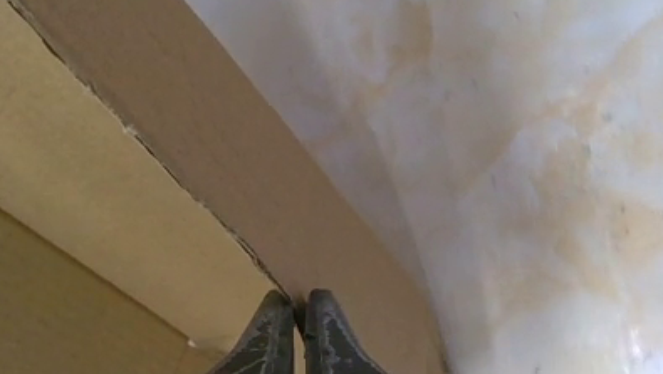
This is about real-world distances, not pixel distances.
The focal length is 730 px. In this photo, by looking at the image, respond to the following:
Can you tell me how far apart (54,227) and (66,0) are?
0.103m

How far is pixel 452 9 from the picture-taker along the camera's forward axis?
0.693 ft

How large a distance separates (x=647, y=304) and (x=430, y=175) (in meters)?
0.070

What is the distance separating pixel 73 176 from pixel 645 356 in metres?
0.163

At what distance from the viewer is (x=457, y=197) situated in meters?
0.218

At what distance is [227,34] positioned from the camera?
0.249m

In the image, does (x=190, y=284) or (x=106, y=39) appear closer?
(x=106, y=39)

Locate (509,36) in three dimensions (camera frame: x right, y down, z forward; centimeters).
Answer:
(5.0, -4.2, 20.5)

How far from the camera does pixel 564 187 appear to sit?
203 mm

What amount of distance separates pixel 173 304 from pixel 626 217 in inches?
5.60

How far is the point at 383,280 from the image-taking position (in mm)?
201

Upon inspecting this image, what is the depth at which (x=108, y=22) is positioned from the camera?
12.7cm

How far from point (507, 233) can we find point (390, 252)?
0.125 feet

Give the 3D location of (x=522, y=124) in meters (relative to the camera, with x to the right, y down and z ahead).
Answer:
(0.054, -0.017, 0.206)

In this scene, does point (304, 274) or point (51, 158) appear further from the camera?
point (51, 158)

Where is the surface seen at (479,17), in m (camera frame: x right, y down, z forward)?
(0.042, -0.048, 0.208)

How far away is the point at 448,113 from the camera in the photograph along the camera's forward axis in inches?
8.51

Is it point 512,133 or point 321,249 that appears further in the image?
point 512,133

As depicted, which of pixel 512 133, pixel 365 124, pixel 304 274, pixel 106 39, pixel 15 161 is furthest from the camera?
pixel 365 124

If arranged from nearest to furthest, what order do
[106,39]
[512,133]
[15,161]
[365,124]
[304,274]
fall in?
1. [106,39]
2. [304,274]
3. [15,161]
4. [512,133]
5. [365,124]

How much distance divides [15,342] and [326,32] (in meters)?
0.129

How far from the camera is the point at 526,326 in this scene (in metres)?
0.213

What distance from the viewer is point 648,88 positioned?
18.9 centimetres
